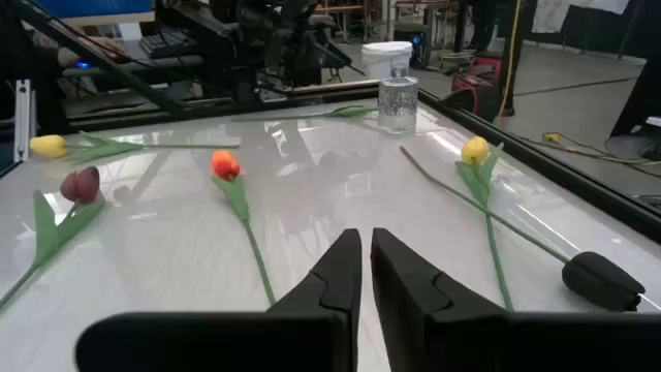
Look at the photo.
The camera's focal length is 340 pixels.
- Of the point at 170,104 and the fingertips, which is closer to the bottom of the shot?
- The fingertips are closer to the bottom edge than the point at 170,104.
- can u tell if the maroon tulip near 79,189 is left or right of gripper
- Left, judging by the image.
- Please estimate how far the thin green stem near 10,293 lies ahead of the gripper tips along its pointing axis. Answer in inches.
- Close to 5.5in.
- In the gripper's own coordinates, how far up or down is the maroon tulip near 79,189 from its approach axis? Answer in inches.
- Go 3.4in down.
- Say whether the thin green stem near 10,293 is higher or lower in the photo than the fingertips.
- In the photo, the thin green stem near 10,293 appears lower than the fingertips.
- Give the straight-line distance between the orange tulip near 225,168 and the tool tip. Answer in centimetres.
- 37.3cm from the fingertips.
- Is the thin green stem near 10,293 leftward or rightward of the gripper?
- That's left.
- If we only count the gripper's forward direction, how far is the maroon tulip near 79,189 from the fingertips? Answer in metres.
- Around 0.283m forward.
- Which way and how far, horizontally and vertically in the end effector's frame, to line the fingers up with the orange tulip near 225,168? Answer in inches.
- You'd move 6.2in left and 3.0in down.
